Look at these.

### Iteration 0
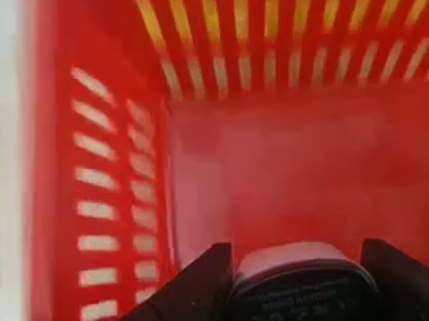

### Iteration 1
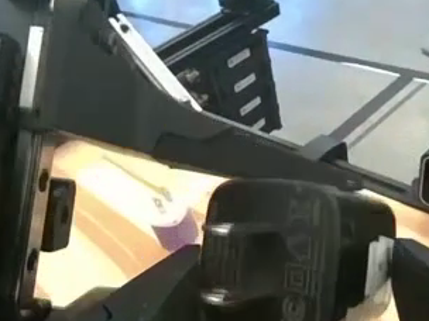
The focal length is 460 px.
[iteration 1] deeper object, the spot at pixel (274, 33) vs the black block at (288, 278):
the spot at pixel (274, 33)
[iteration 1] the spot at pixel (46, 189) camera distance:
11.6 centimetres
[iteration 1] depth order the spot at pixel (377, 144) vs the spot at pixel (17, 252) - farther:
the spot at pixel (377, 144)
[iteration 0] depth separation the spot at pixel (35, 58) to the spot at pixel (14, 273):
5.1 centimetres
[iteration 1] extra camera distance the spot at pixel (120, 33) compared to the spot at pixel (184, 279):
47.3 centimetres
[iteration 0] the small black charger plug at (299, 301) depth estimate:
7.8 centimetres
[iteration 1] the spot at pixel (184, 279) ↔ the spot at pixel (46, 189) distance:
4.9 centimetres
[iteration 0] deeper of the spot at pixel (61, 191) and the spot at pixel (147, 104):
the spot at pixel (147, 104)
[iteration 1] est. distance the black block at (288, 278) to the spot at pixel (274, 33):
293.0 centimetres
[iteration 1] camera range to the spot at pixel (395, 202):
34.9 centimetres
